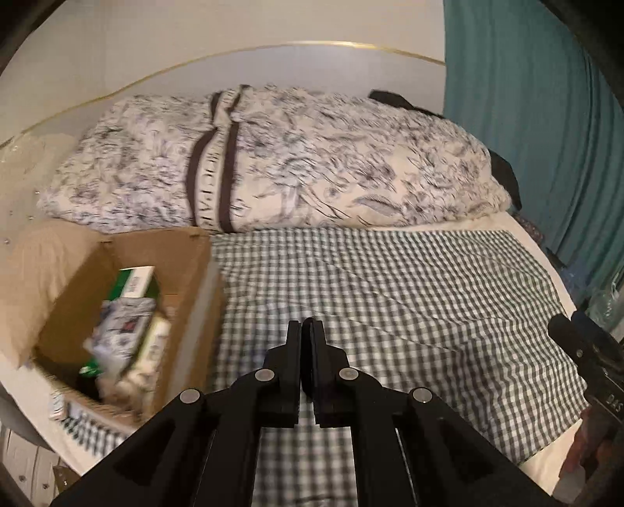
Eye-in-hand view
In the comparison between point <455, 314> and point <422, 100>, the closer to the camera is point <455, 314>.
The nearer to the camera, of point <423, 355> and point <460, 303>, is point <423, 355>.
Point <438, 157> is at a depth of 571 millimetres.
From the viewpoint of this photo, point <264, 296> is 414 millimetres away.
The depth of point <236, 234> is 539 millimetres.
distance from point <455, 314> to point <423, 355> is roughly 121 millimetres
